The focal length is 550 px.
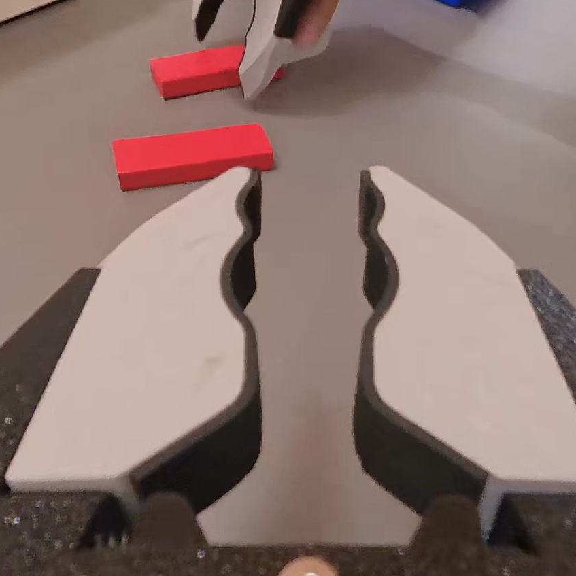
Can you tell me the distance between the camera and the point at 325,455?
0.241 m

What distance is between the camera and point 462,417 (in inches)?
2.77

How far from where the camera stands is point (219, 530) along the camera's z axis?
22.3 centimetres

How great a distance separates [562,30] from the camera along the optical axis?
47.5cm

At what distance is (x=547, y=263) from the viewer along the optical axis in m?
0.311

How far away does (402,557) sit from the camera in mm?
55

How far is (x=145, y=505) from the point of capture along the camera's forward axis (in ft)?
0.207

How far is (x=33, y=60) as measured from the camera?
1.239ft
